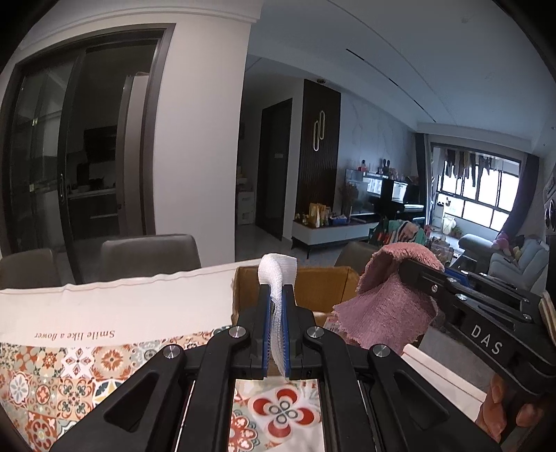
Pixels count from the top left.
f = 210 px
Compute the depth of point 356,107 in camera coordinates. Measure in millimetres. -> About 2749 millimetres.
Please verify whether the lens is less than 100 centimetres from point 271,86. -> No
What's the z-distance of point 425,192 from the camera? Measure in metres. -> Approximately 3.773 metres.
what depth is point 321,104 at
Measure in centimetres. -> Somewhere near 243.9 centimetres.
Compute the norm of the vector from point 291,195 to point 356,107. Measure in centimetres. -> Roughly 181.5 centimetres.
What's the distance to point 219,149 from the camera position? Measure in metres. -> I'd say 1.344 metres.
